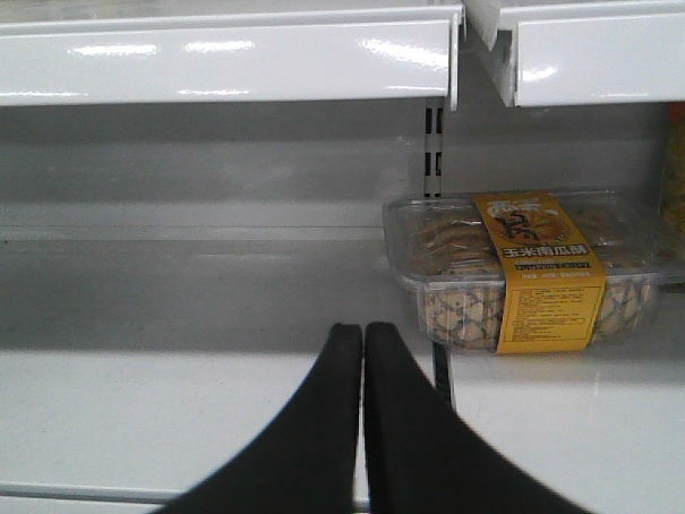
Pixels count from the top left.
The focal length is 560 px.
Input: Tell me how much farther the gripper must advance to line up with the yellow label seen at (551, 267). In cm, please. Digits only.
Output: 26.6
Input: Is the target, the yellow label seen at (551, 267), left or right of where the fingers are?
Output: right
